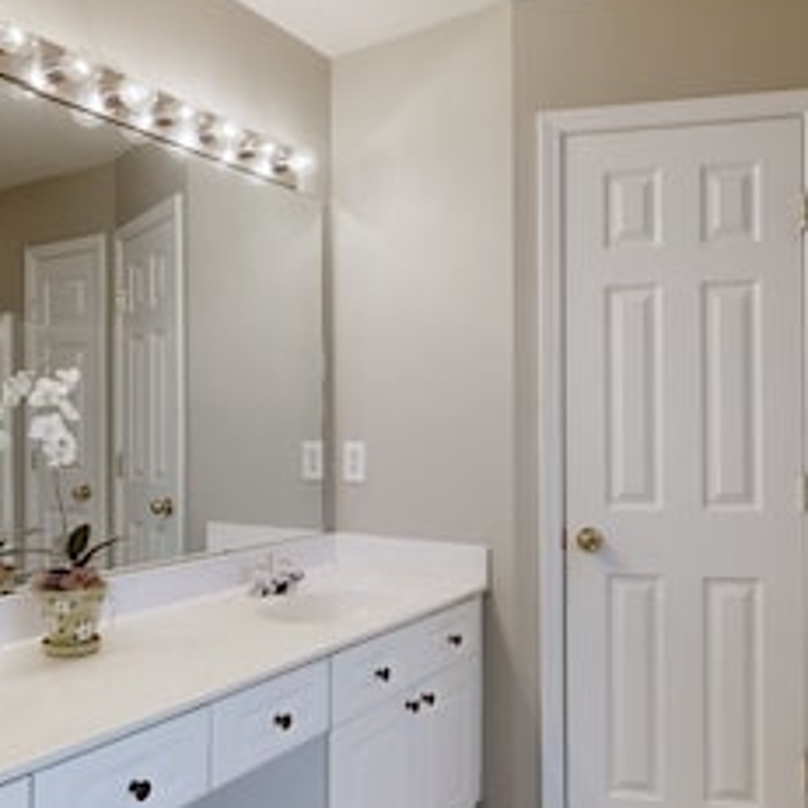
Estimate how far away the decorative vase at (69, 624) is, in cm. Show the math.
Endpoints: (73, 586), (73, 657)
True span ≈ 14.3 cm
Span in pixels = 657 − 586 = 71 px
Focal length ≈ 840 px
Distance = focal length × true span ÷ span in pixels = 840 × 14.3 ÷ 71 = 169.2 cm
